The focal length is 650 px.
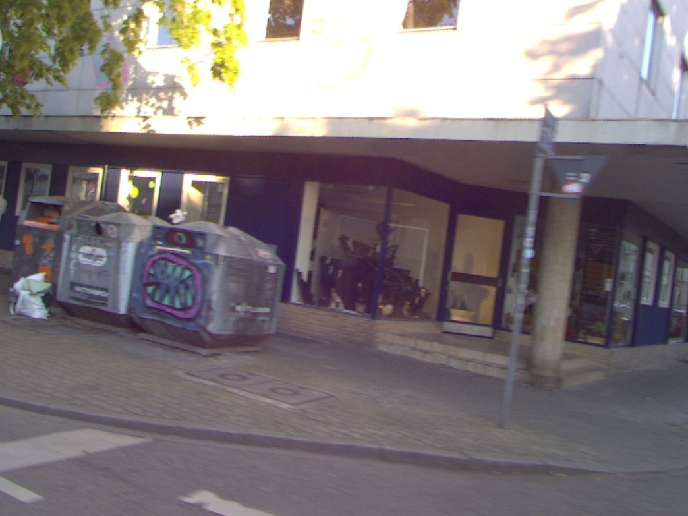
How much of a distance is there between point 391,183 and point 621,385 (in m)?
5.25

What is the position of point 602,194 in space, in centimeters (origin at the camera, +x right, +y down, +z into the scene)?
(452, -108, 1151)

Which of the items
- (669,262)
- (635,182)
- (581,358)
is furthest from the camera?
(669,262)

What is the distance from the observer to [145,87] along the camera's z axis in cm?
1389

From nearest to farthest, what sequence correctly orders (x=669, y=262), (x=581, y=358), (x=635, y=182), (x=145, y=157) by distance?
(x=635, y=182), (x=581, y=358), (x=145, y=157), (x=669, y=262)

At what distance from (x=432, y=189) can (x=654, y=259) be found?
19.9ft

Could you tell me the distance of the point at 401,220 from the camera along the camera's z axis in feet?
49.2

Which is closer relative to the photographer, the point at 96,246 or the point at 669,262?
the point at 96,246

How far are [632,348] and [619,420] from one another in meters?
5.28

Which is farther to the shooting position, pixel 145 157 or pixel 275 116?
pixel 145 157

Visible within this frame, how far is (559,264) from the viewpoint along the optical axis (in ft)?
31.3

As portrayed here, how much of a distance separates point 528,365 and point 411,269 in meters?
4.46

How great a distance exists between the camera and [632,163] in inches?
344

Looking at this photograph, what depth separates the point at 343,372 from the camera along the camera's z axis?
8.62 metres

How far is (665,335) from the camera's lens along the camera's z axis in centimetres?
1623

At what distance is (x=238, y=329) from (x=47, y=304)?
3.17 metres

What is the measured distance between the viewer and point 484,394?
8702 millimetres

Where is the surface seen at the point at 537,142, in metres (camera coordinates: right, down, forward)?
(2.43, -1.40, 8.24)

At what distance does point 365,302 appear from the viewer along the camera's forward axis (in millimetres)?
11468

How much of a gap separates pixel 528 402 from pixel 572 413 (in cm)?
55

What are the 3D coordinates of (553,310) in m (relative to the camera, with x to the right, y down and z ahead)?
(3.07, 0.74, 9.61)

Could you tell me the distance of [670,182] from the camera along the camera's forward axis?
960 cm

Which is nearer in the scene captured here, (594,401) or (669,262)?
(594,401)
